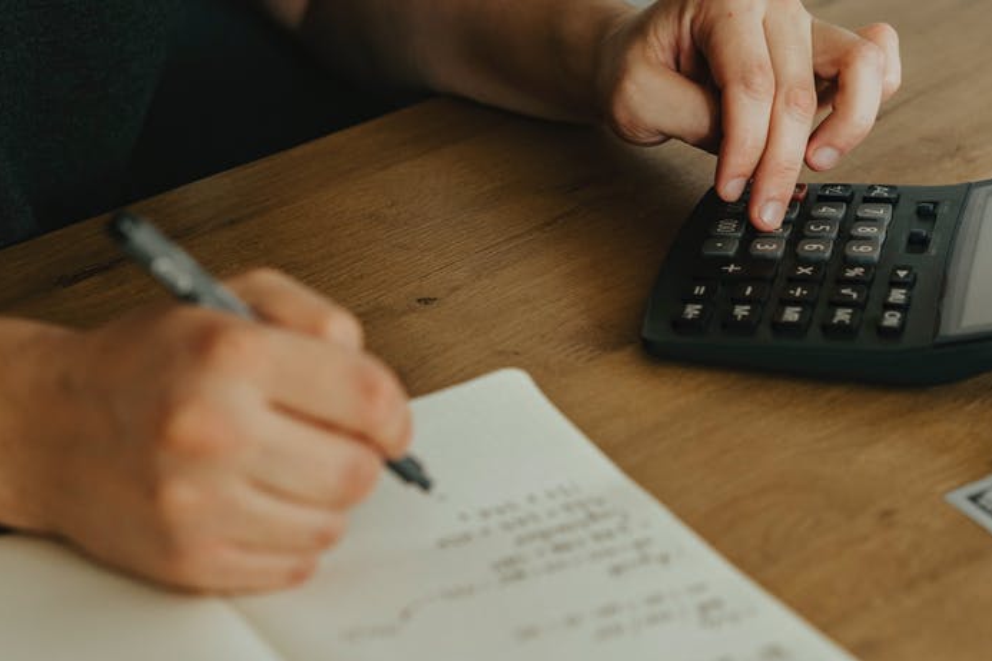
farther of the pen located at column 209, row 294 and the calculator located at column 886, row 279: The calculator.
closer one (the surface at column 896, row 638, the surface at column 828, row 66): The surface at column 896, row 638.
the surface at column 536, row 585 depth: 60.4 centimetres.
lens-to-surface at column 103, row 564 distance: 62.5 centimetres.
